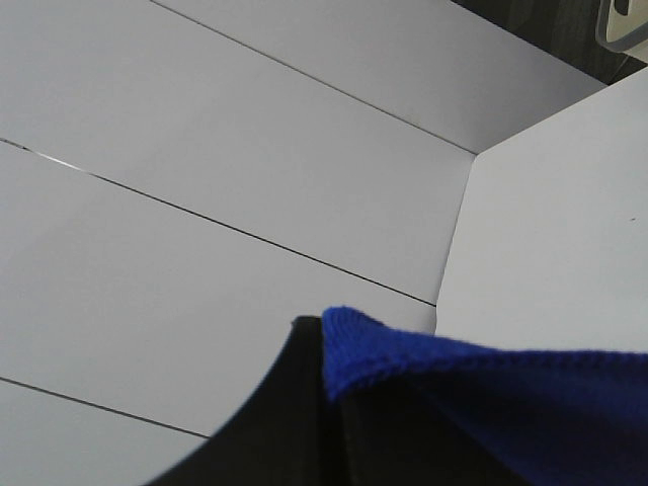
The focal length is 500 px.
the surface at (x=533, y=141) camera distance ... 1027 millimetres
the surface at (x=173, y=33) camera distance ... 1081 millimetres
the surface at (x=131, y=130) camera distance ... 1028 millimetres
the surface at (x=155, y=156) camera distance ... 1035 millimetres
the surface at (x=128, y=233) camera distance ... 1001 millimetres
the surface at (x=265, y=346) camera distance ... 1046 millimetres
